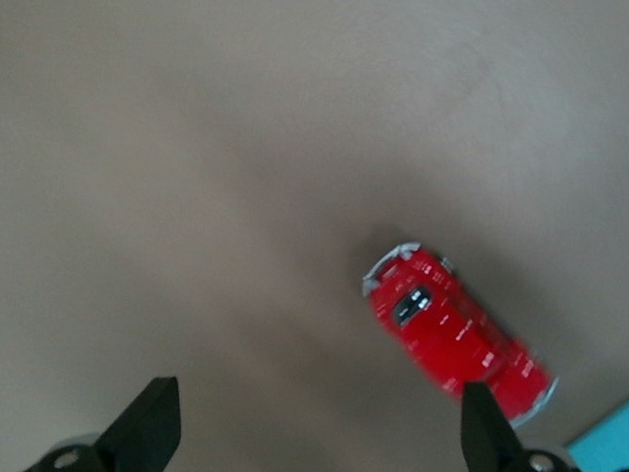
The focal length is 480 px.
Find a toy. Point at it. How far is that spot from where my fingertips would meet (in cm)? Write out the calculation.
Where the fingertips would meet: at (325, 392), depth ≈ 16.4 cm
Toy: at (421, 303), depth ≈ 22.9 cm
Forward = object depth - fingertip depth = 22.9 - 16.4 = 6.5 cm
Right of the fingertips ≈ 4.1 cm
Down from the fingertips ≈ -1.9 cm
Straight-line distance = sqrt(forward^2 + right^2 + down^2) = sqrt(6.5^2 + 4.1^2 + (-1.9)^2) = 7.9 cm
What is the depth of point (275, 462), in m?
0.298
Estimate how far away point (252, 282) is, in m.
0.282
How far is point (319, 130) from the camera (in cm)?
26.2
